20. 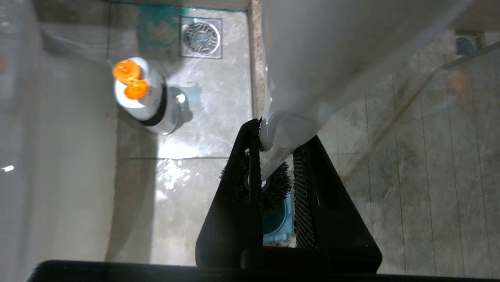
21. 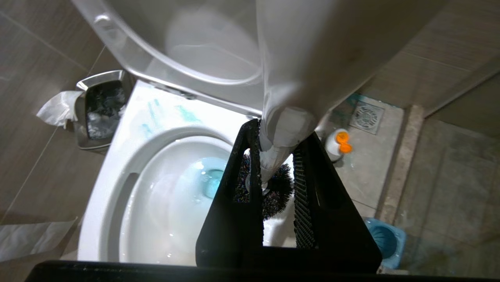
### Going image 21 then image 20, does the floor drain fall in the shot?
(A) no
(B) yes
(A) no

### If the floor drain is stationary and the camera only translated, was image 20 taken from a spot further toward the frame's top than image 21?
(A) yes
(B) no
(B) no

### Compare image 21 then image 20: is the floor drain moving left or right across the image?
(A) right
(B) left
(B) left

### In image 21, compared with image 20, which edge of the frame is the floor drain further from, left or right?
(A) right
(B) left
(B) left

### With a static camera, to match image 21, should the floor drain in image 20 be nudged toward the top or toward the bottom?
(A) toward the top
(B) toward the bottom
(B) toward the bottom

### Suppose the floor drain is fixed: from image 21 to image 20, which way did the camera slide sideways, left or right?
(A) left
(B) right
(B) right

